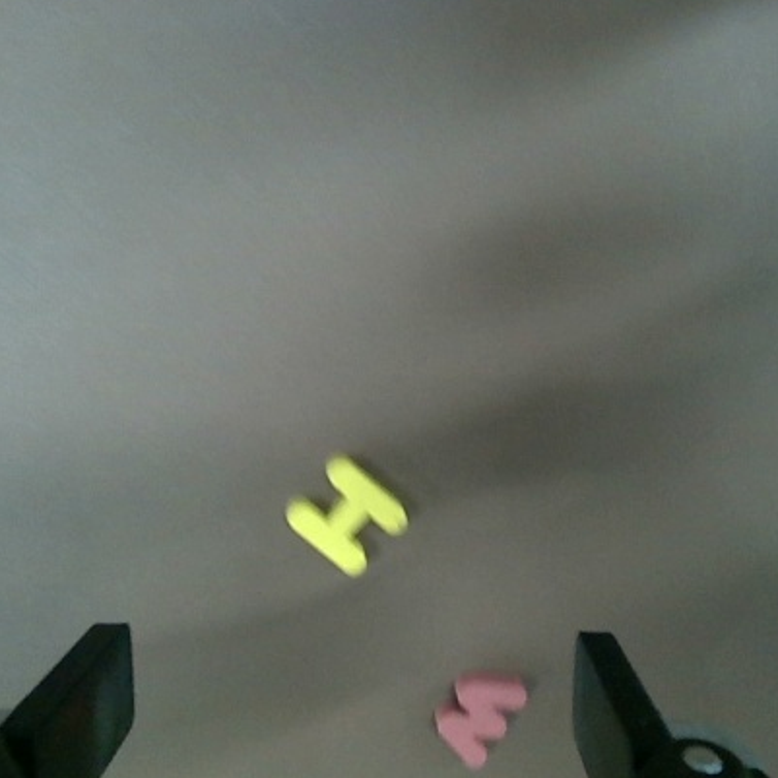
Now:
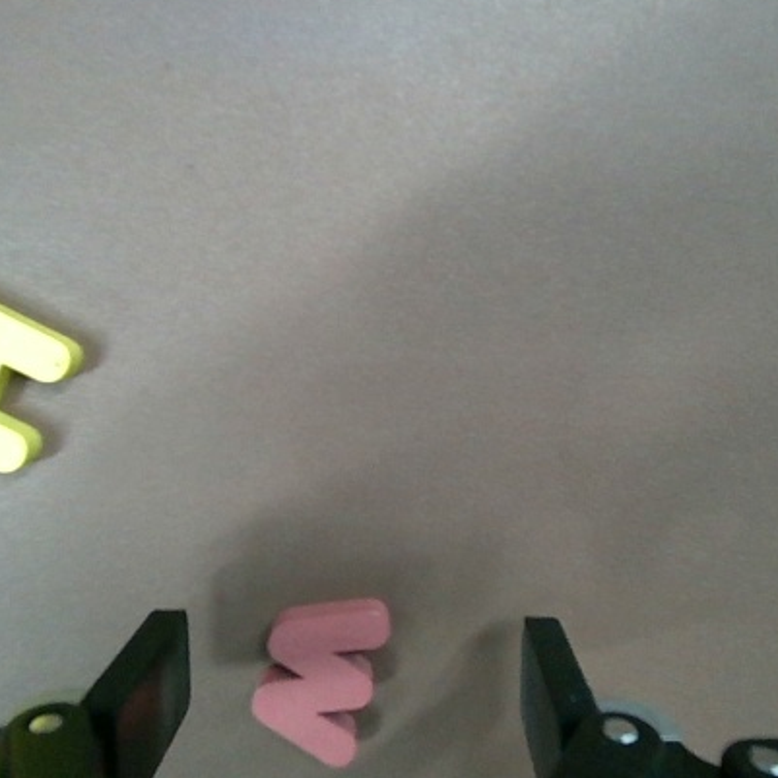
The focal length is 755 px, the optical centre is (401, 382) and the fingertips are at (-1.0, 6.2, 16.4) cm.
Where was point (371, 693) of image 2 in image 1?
[504, 730]
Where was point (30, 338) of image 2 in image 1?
[389, 506]
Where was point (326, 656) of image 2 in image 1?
[487, 706]
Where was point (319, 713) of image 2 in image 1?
[473, 735]
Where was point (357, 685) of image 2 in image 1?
[499, 725]
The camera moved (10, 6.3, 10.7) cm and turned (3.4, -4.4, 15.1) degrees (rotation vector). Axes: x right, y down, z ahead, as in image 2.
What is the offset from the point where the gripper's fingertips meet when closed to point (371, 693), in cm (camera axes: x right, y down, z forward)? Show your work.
In image 1: (504, 730)
Lens distortion: small
Without the rotation = (504, 730) rotated by (-3.4, 4.4, -15.1) degrees = (665, 743)
Shift in x = 665 - 371 = 294 px
Pixels from centre = 665 - 401 = 264 px
Depth = (focal length · move right - pixels from centre · move ahead) / shift = (755 · 10 - 264 · 10.7) / 294 = (7550 - 2824.8) / 294 = 4725.2 / 294 = 16.1 cm
Right of the camera = (x - centre x) · depth / focal length = (371 - 401) · 16.1 / 755 = -0.6 cm
Down from the camera = (y - centre y) · depth / focal length = (693 - 382) · 16.1 / 755 = 6.6 cm
Offset = (right, down, depth) - fingertips = (-0.6, 6.6, 16.1) - (-1.0, 6.2, 16.4) = (0.4, 0.4, -0.3) cm
Between the fingers? yes
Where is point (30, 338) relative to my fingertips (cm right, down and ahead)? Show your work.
In image 1: (389, 506)
Lens distortion: small
Without the rotation = (389, 506) rotated by (-3.4, 4.4, -15.1) degrees = (486, 544)
Shift in x = 486 - 30 = 456 px
Pixels from centre = 486 - 401 = 85 px
Depth = (focal length · move right - pixels from centre · move ahead) / shift = (755 · 10 - 85 · 10.7) / 456 = (7550 - 909.5) / 456 = 6640.5 / 456 = 14.6 cm
Right of the camera = (x - centre x) · depth / focal length = (30 - 401) · 14.6 / 755 = -7.2 cm
Down from the camera = (y - centre y) · depth / focal length = (338 - 382) · 14.6 / 755 = -0.9 cm
Offset = (right, down, depth) - fingertips = (-7.2, -0.9, 14.6) - (-1.0, 6.2, 16.4) = (-6.2, -7.1, -1.8) cm
Between the fingers? no
